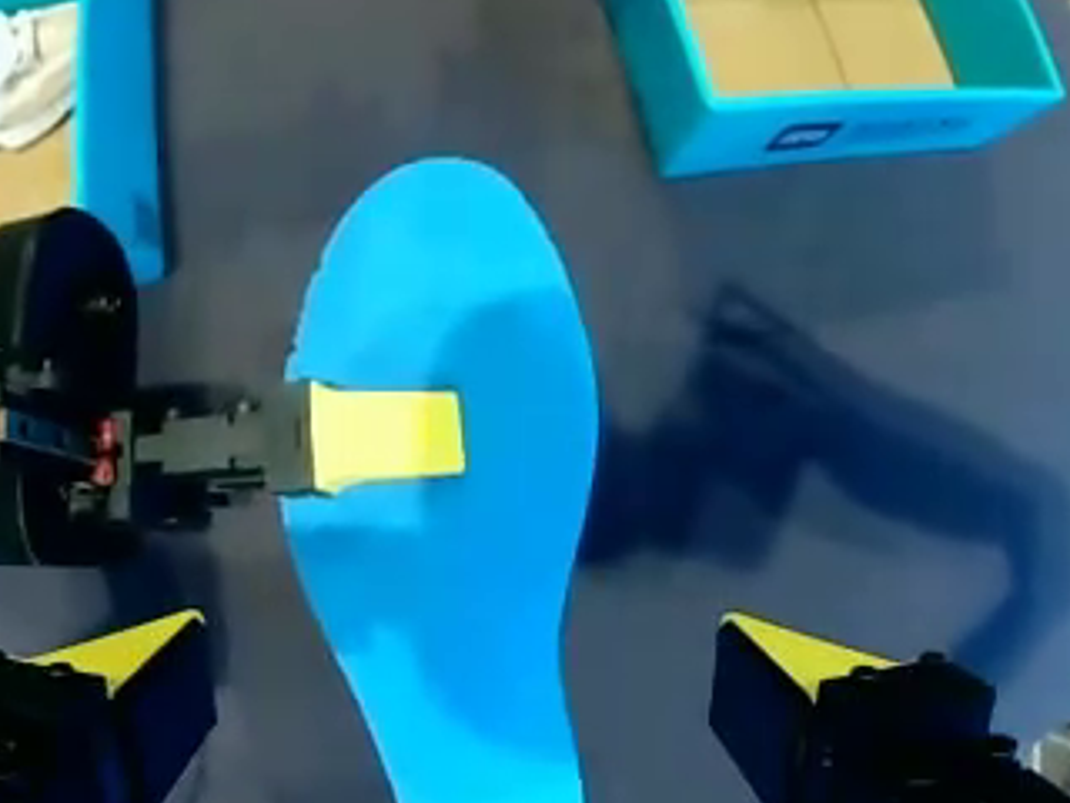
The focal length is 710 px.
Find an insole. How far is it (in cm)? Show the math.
Location: (443, 292)
Endpoints: (288, 530), (575, 540)
Span in the image = √((575 - 288)² + (540 - 530)²) = 287 px
Physical span ≈ 7.8 cm
Distance from the camera = focal length · physical span / span in the image = 710 · 7.8 / 287 = 19.3 cm
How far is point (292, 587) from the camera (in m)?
0.524
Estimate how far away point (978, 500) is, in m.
0.523
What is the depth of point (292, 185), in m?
0.545
